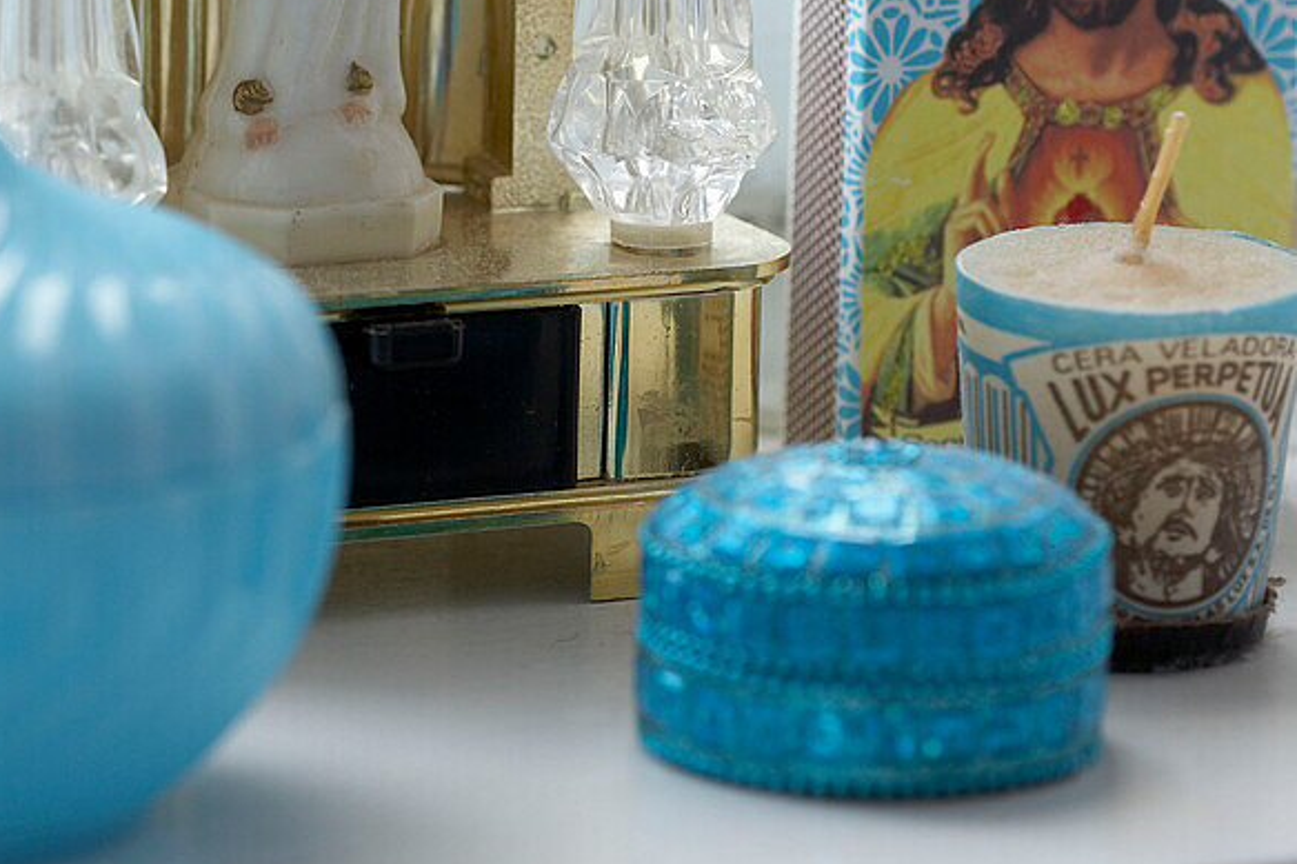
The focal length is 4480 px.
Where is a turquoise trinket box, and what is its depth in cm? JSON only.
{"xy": [873, 620], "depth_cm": 58.0}
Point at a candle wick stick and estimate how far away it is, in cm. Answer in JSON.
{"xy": [1158, 185], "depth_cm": 64.1}
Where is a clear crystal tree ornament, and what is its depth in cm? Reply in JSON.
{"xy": [660, 3], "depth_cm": 67.1}
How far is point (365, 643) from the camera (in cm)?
65.3
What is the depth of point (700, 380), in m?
0.671
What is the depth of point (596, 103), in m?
0.671
